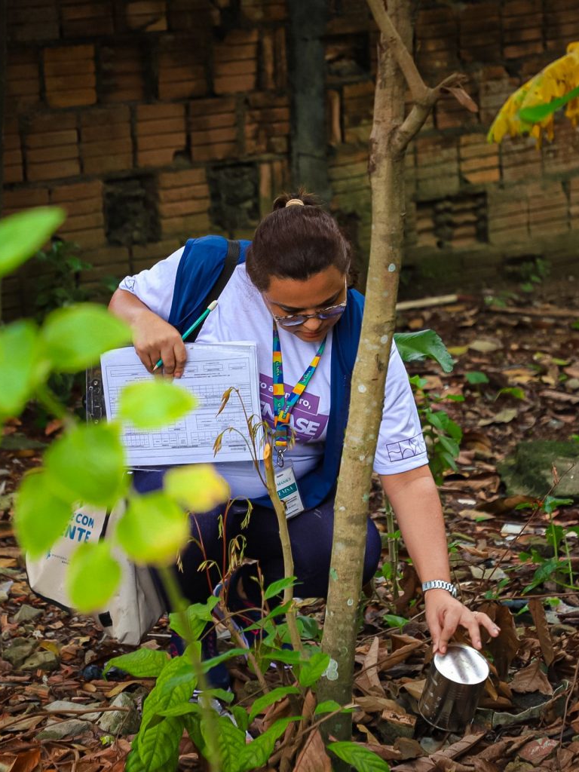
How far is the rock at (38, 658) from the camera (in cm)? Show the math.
Endpoints: (20, 665), (58, 665)
Actual size ≈ 11.5 cm
Size in the image = 58 − 20 = 38 px
Focal length ≈ 1140 px
Depth = focal length × actual size / size in the image = 1140 × 11.5 / 38 = 345.0 cm
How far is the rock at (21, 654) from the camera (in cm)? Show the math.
Endpoints: (32, 638), (8, 662)
Actual size ≈ 10.5 cm
Size in the image = √((32 − 8)² + (662 − 638)²) = 34 px
Depth = focal length × actual size / size in the image = 1140 × 10.5 / 34 = 352.1 cm
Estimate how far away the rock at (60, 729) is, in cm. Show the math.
Endpoints: (36, 738), (90, 722)
Actual size ≈ 14.6 cm
Size in the image = √((90 − 36)² + (738 − 722)²) = 56 px
Depth = focal length × actual size / size in the image = 1140 × 14.6 / 56 = 297.2 cm
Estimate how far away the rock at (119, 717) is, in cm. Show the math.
Endpoints: (97, 720), (139, 720)
Actual size ≈ 11.0 cm
Size in the image = 139 − 97 = 42 px
Depth = focal length × actual size / size in the image = 1140 × 11.0 / 42 = 298.6 cm
